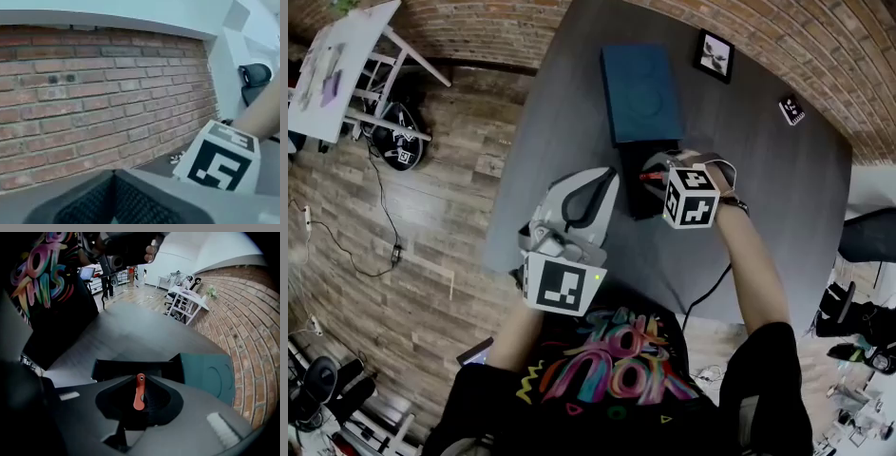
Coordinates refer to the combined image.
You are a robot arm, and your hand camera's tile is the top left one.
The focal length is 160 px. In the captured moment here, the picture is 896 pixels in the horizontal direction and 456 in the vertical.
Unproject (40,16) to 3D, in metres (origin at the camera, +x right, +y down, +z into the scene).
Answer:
(-0.346, -0.336, 0.439)

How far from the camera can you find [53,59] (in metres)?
0.550

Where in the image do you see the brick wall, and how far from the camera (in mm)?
(9, 100), 452 mm

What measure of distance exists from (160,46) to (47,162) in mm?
826

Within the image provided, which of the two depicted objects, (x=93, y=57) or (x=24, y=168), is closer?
(x=24, y=168)

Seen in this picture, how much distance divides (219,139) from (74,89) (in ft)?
1.850

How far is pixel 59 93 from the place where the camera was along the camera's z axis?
56.4 centimetres

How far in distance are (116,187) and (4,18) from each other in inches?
24.78

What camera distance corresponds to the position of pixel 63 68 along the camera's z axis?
0.576 metres

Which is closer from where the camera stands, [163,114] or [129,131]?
[129,131]

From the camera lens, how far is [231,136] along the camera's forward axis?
178 millimetres

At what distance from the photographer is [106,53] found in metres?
0.696

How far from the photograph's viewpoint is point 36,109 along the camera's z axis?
0.509 meters

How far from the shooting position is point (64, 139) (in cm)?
57.0

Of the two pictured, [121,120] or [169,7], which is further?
[169,7]

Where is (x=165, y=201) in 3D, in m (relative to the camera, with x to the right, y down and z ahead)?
(0.013, 0.043, 0.076)

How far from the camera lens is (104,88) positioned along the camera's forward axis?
0.681 m

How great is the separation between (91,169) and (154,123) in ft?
1.229
